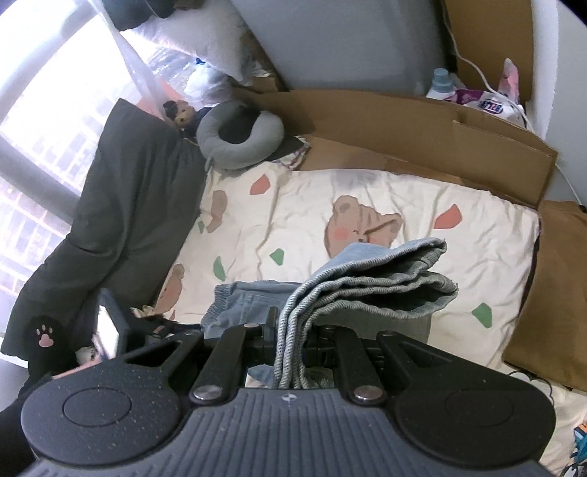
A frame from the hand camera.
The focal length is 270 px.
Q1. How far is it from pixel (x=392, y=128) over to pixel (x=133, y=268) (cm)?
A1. ~92.2 centimetres

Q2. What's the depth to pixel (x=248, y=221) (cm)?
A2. ~83.4 centimetres

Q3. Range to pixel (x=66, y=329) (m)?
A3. ~0.697 metres

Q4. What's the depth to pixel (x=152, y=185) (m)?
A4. ~0.820 metres

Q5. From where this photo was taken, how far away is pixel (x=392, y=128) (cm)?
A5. ~63.4 centimetres

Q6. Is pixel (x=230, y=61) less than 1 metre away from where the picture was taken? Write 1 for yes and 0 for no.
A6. 1

